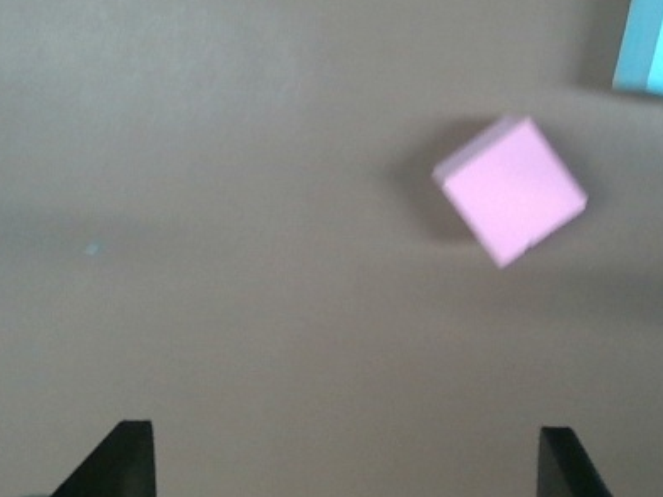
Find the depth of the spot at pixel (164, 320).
About 18.2 in

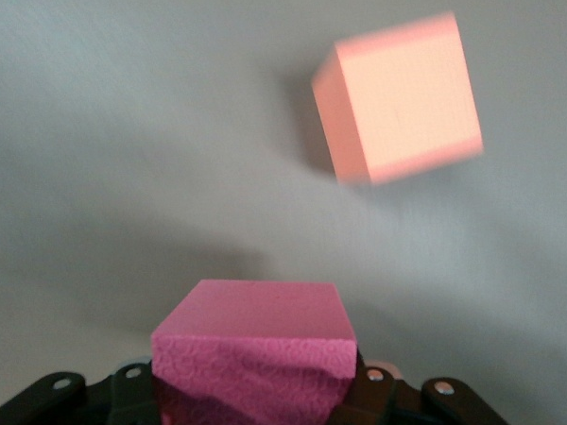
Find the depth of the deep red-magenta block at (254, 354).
About 4.6 in

